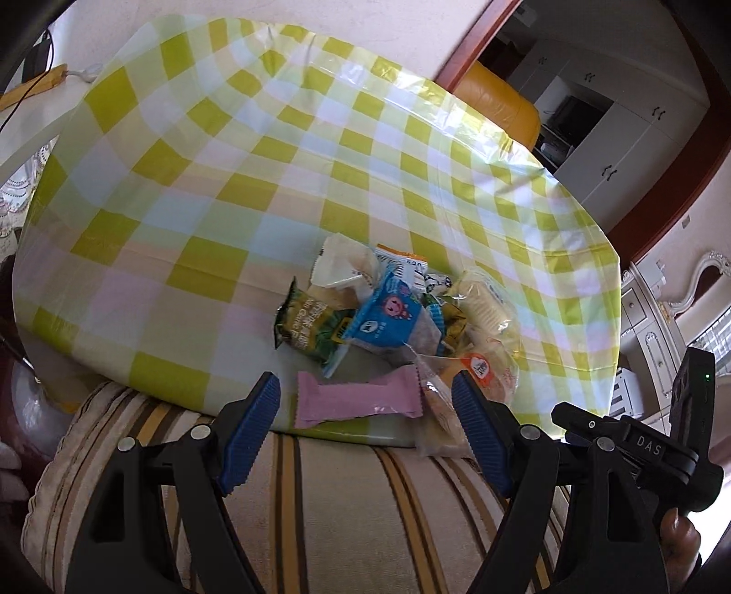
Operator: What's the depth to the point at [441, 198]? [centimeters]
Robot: 45.2 centimeters.
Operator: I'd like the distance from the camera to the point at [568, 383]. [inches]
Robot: 13.4 inches.
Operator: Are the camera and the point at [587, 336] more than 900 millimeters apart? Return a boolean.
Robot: False
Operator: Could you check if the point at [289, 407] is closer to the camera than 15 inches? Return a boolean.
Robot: True
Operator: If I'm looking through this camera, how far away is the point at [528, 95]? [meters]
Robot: 2.178 meters.
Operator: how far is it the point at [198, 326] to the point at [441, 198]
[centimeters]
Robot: 42.3 centimeters.
